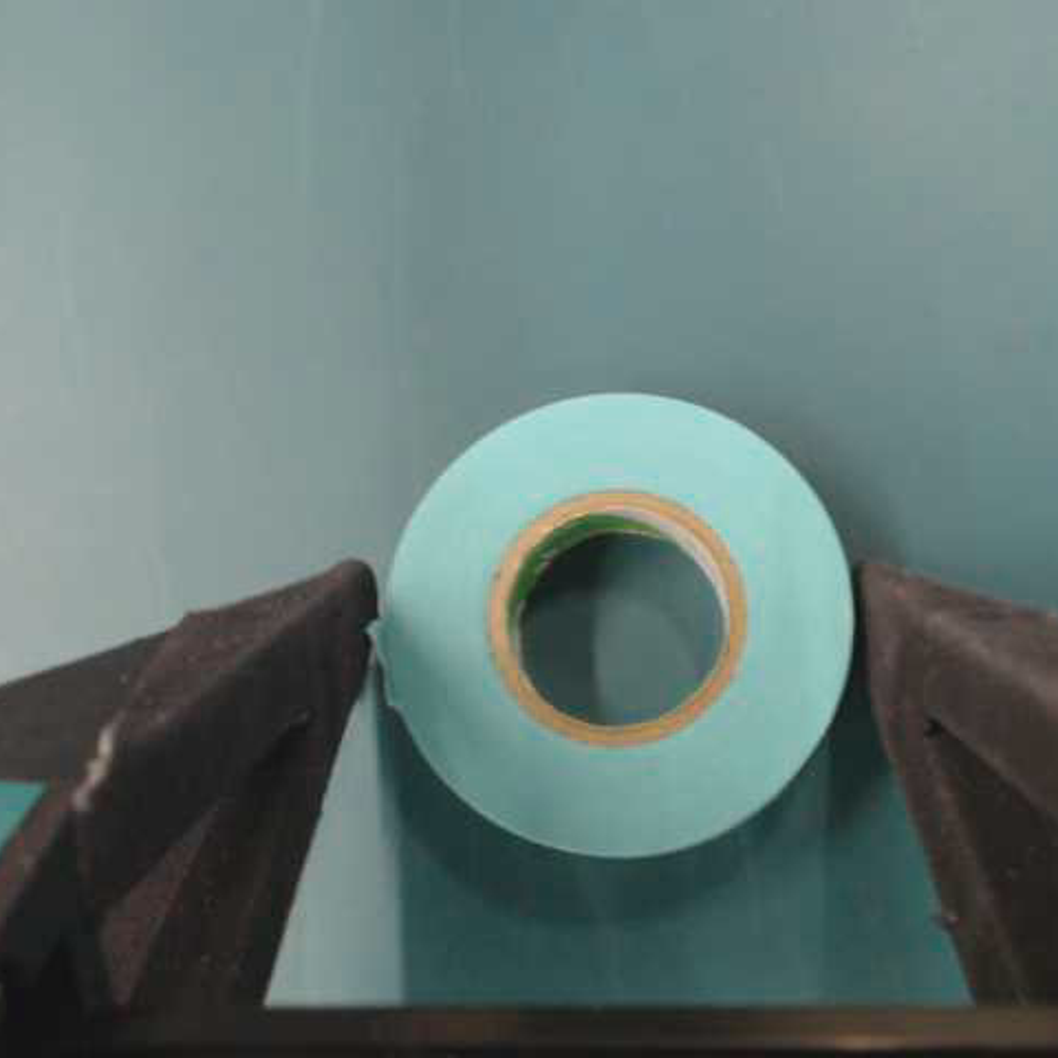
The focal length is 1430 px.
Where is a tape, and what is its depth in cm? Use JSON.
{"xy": [571, 472], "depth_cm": 16.9}
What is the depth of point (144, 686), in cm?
11.0
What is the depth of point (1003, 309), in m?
0.18
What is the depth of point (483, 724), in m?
0.16
